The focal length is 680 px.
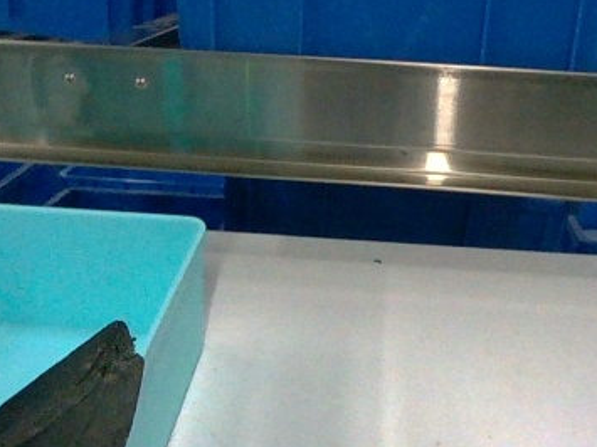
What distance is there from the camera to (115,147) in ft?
1.817

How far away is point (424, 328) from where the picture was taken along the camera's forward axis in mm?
505

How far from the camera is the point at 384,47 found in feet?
1.660

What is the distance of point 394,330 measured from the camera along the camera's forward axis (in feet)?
1.657

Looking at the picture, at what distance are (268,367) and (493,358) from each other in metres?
0.161

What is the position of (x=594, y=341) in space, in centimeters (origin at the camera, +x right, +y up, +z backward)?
(22.2, -8.9, -49.3)

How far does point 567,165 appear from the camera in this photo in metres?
0.504

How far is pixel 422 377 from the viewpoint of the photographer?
46.6cm

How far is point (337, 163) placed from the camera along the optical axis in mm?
532

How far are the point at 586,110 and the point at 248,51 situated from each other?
10.17 inches

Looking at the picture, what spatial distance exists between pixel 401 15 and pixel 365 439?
0.981ft

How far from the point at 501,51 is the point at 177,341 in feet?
1.027

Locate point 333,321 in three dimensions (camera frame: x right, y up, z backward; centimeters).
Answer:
(2.7, -7.4, -51.3)

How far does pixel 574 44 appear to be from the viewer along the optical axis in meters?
0.487

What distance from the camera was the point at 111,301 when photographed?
1.615 ft

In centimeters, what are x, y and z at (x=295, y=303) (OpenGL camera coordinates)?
(-0.2, -6.2, -52.9)

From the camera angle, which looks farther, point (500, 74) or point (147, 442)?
point (500, 74)

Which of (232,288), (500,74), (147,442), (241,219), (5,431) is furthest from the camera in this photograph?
(241,219)

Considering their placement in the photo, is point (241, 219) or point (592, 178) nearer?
point (592, 178)

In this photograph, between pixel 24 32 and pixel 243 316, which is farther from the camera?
pixel 24 32

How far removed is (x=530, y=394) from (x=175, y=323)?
0.240 meters

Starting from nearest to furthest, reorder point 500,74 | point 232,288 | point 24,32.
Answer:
point 500,74
point 232,288
point 24,32
